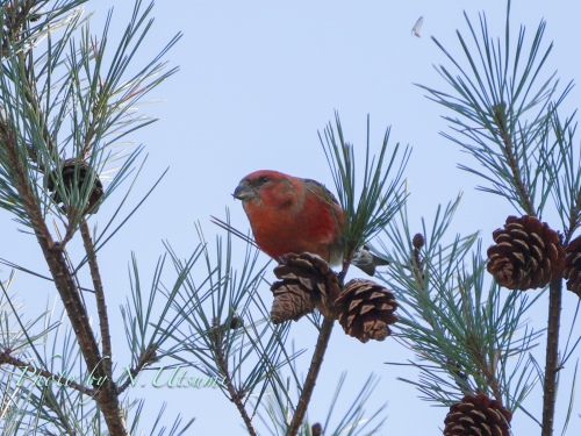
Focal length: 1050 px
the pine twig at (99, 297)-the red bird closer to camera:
The pine twig.
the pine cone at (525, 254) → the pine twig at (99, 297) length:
269 mm.
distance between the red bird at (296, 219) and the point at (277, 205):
35 mm.
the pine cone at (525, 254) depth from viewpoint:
588 mm.
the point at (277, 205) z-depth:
862 mm.
